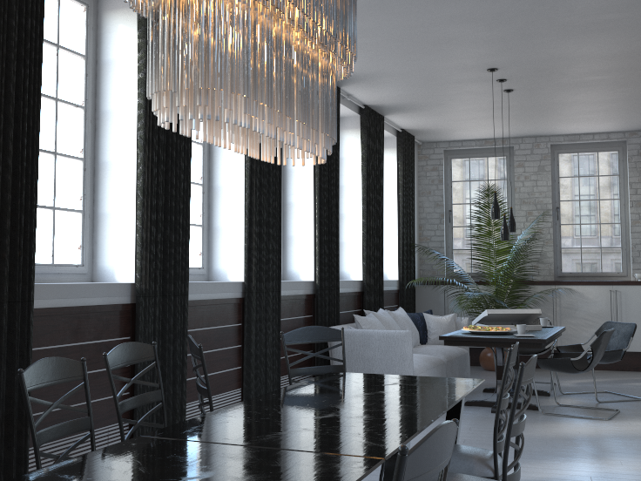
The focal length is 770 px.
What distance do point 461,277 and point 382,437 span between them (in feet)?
26.5

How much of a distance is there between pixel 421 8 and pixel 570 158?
20.4ft

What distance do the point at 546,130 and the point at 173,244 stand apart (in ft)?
23.8

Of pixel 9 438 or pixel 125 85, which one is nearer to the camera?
pixel 9 438

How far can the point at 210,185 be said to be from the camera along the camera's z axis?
655cm

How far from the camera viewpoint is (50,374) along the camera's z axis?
280 centimetres

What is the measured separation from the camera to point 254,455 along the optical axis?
2406 millimetres

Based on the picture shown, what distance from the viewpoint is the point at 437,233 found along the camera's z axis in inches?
462

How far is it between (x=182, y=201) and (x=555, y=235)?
7.43 meters

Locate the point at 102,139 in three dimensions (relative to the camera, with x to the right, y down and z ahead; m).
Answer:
(-1.46, -0.67, 5.10)

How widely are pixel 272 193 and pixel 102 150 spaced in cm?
198

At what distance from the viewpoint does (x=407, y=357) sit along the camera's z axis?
23.2ft

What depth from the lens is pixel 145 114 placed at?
4940 millimetres

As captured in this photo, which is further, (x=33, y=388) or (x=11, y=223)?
(x=11, y=223)

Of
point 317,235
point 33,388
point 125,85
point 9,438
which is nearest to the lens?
point 33,388

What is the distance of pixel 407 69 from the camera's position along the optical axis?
766 cm

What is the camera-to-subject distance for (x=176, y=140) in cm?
530

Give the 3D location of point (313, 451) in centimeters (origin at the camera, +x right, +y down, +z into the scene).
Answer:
(-2, 67, 246)

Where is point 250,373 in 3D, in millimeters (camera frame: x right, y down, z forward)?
(-575, 1085, 6327)

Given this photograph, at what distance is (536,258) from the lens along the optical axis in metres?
11.3

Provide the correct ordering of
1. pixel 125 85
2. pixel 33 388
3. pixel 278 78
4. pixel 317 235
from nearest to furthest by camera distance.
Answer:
1. pixel 278 78
2. pixel 33 388
3. pixel 125 85
4. pixel 317 235

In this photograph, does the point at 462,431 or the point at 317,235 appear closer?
the point at 462,431

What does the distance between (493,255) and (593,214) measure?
1.82 meters
